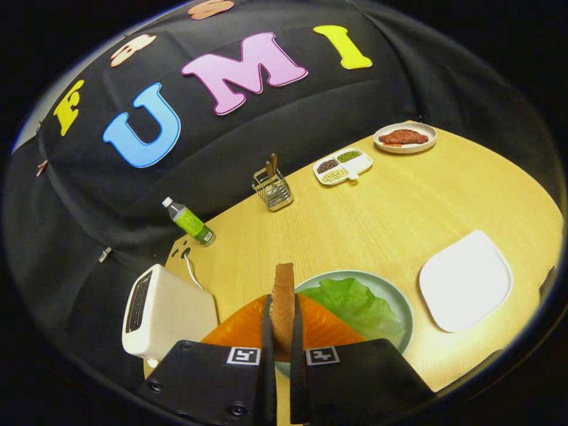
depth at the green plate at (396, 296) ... 20 centimeters
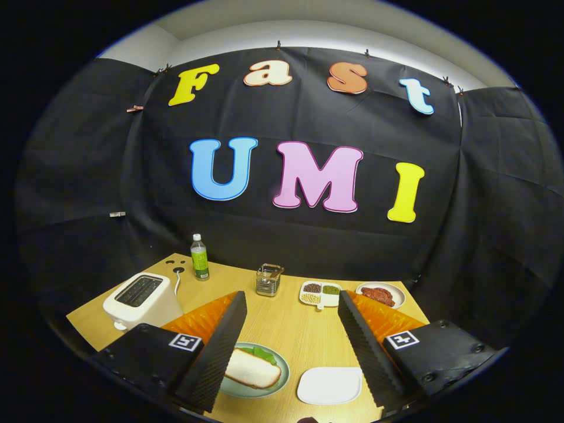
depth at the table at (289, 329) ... 45 centimeters
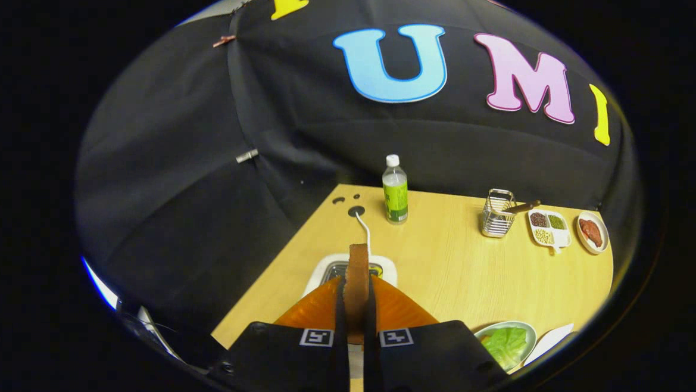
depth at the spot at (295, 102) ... 64 centimeters
